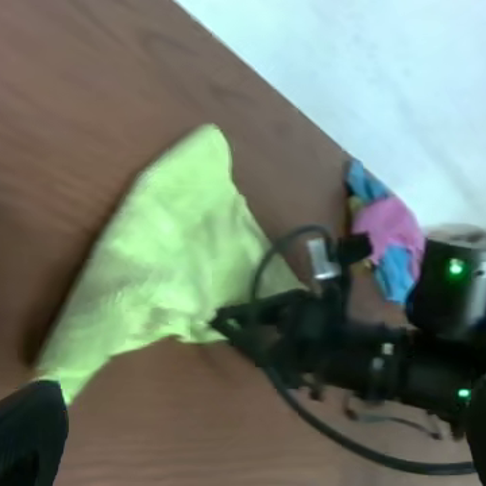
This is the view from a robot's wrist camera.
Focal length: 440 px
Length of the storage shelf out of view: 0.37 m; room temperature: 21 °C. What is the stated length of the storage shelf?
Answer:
0.37 m
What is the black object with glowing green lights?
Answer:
It is a robotic arm with a gripper.
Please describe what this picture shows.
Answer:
A black robotic arm with green lights reaches toward a yellow-green cloth on a brown wood-grain surface, with a pile of pink and blue fabric near a pale area beyond.
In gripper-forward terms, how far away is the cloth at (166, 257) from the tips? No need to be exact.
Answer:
Estimated 222 mm.
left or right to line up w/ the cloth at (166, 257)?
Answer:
Left, I think.
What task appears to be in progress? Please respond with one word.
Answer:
Folding
